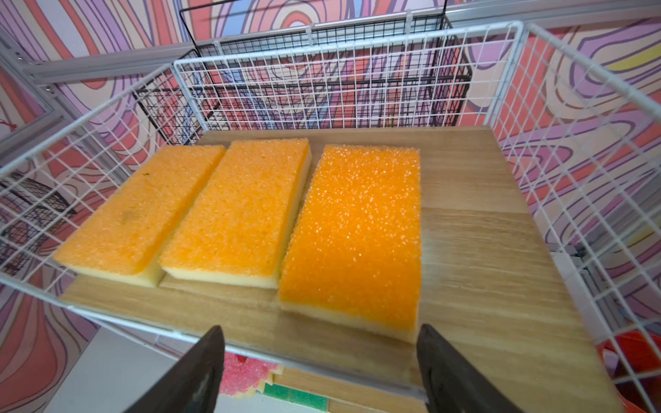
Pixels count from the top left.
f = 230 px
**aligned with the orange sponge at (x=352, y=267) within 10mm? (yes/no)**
No.

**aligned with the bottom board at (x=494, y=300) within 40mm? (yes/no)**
No.

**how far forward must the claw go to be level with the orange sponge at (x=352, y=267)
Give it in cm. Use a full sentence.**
The approach depth from the fingertips to the orange sponge at (x=352, y=267) is about 2.5cm.

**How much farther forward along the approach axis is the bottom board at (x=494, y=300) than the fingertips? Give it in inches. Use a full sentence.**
The along-axis distance from the fingertips to the bottom board at (x=494, y=300) works out to 0.8in.

